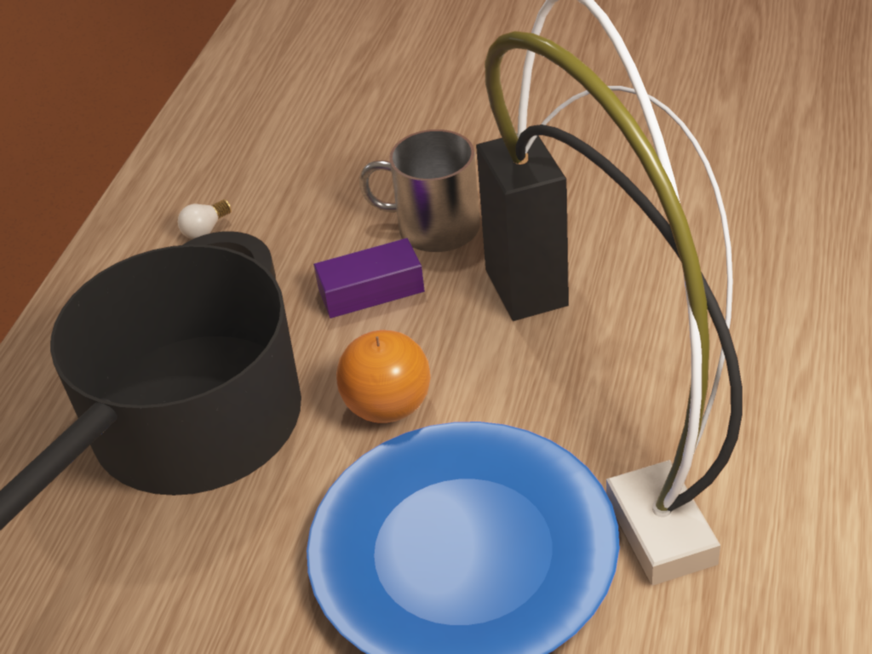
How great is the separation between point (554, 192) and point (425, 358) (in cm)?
18.5

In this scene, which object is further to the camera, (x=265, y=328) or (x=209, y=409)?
(x=265, y=328)

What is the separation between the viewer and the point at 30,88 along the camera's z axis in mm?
3032

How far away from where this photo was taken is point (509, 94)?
4.952 feet

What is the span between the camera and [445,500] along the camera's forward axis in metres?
1.084

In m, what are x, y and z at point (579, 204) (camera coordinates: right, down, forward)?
(0.150, -0.127, 1.353)

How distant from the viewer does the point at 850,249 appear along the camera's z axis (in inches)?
49.99

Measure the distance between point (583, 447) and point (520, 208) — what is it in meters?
0.216

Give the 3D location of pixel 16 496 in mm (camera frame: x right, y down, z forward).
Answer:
(-309, 124, 957)

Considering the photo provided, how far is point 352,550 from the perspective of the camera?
3.438 ft

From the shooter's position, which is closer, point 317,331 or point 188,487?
point 188,487

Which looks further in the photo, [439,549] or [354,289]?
[354,289]

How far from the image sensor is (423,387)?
112.6cm

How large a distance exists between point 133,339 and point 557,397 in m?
0.401

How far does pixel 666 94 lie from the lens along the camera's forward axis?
1483mm

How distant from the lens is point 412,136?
4.302 ft

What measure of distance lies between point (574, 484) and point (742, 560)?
14.6 cm

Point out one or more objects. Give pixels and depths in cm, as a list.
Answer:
- mug [431, 202]: 127.3 cm
- block [369, 278]: 124.4 cm
